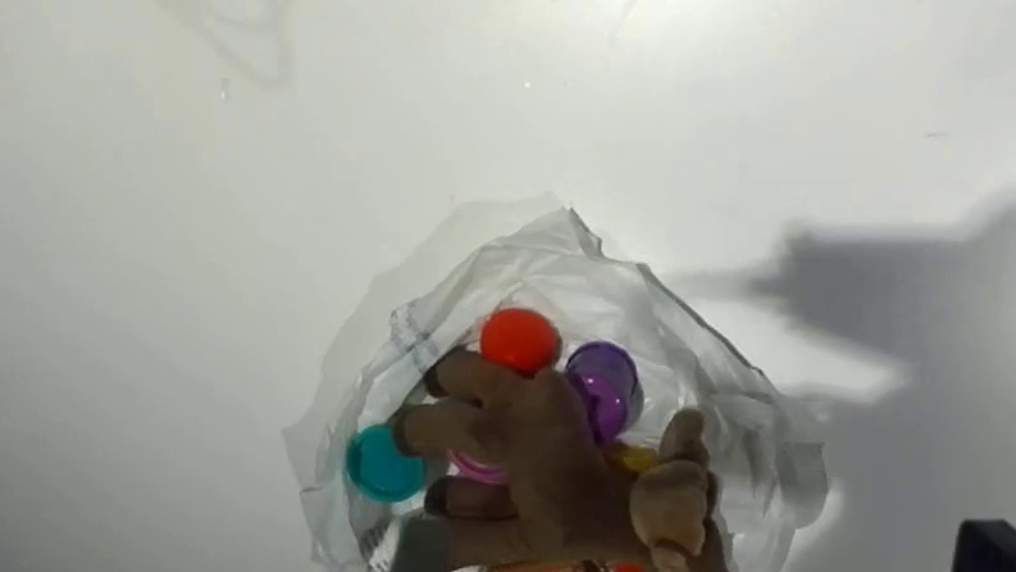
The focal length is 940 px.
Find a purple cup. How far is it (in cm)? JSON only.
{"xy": [600, 367], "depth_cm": 54.9}
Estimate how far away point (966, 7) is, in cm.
47.3
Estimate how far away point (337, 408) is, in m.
0.64
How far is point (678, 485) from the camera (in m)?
0.48
